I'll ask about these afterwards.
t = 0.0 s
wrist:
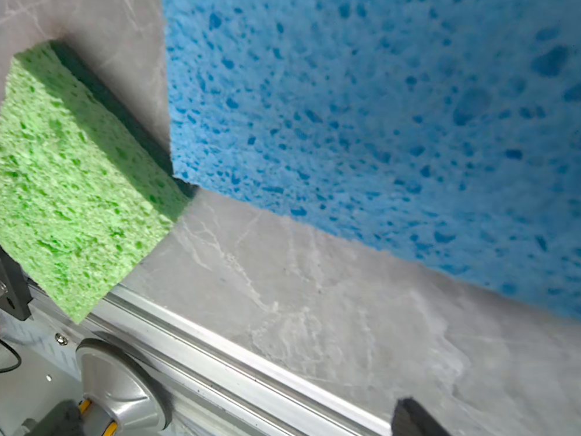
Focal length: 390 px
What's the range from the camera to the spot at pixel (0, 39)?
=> 13.2 cm or so.
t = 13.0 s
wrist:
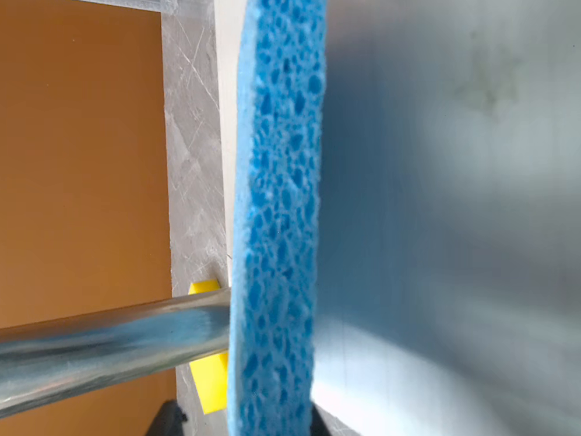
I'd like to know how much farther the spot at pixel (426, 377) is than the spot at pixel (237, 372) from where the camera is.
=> It's 3.5 cm deeper.
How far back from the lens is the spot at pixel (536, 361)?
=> About 8.4 cm from the camera.
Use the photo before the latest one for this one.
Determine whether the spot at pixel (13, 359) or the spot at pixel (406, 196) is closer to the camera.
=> The spot at pixel (406, 196), I think.
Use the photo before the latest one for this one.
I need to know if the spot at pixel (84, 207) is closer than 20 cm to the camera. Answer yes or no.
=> yes
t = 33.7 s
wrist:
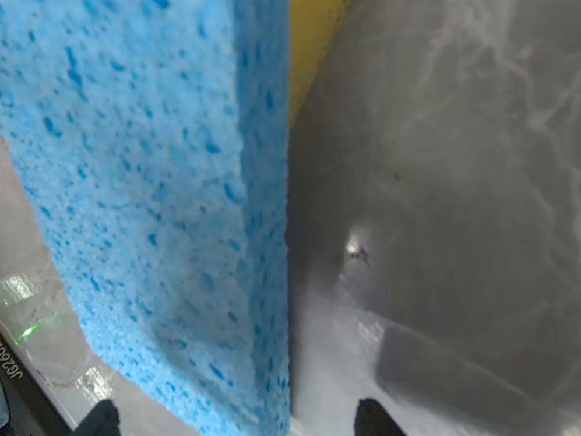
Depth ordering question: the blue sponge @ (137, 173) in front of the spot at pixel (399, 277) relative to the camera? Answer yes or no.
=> yes
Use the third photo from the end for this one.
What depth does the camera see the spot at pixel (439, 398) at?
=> The depth is 14.4 cm.
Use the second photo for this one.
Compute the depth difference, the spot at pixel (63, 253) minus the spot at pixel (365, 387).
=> About 34.8 cm further away.
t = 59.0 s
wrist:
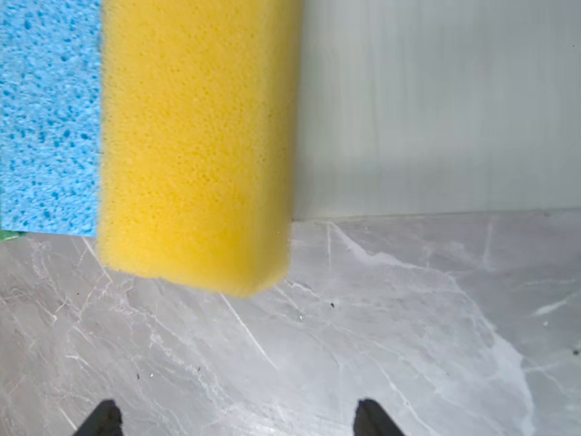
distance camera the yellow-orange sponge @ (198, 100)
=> I'd estimate 12.1 cm.
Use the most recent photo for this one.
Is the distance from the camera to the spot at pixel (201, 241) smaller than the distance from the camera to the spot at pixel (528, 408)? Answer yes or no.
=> yes
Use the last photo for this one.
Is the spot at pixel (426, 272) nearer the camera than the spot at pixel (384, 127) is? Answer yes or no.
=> no
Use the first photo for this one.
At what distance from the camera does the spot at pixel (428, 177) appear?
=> That's 8.7 cm.
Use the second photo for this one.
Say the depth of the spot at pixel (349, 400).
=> Around 12.7 cm.
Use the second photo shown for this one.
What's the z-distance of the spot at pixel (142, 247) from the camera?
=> Looks like 52.5 cm.
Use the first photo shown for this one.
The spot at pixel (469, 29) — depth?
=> That's 7.1 cm.
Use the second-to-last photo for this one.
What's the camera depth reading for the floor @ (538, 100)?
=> The camera is 8.2 cm from the floor @ (538, 100).
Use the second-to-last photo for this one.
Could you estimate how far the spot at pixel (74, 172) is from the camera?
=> Somewhere near 8.0 cm.
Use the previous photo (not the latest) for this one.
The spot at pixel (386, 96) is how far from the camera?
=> Approximately 9.2 cm.
